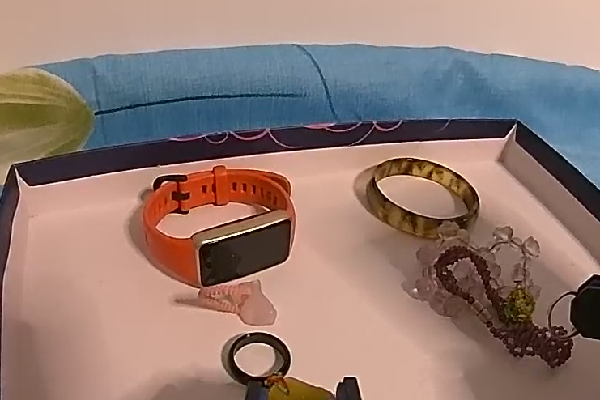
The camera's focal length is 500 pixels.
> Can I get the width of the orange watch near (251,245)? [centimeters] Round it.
About 6 centimeters, judging by the image.
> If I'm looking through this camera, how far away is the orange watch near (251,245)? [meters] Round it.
About 0.20 meters from the camera.
